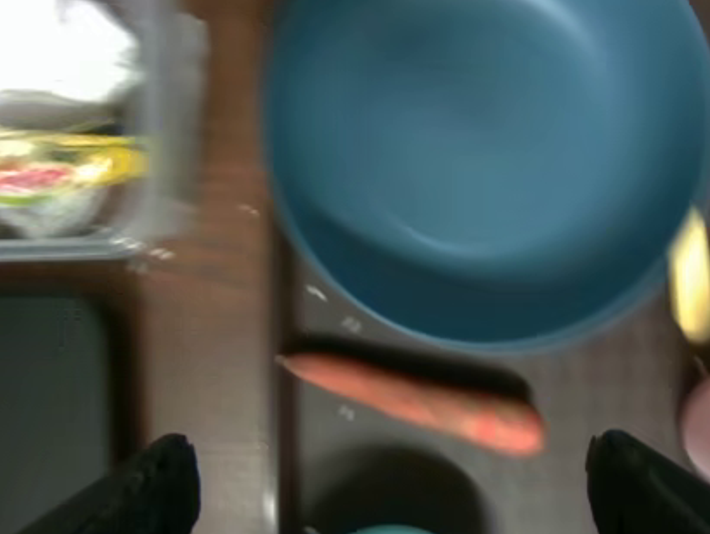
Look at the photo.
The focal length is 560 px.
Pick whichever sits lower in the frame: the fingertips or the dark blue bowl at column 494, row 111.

The fingertips are lower in the frame.

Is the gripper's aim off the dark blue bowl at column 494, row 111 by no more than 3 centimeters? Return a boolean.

false

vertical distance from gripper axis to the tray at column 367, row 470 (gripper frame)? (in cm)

You need 14.8 centimeters down.

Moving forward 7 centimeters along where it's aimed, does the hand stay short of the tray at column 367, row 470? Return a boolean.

true

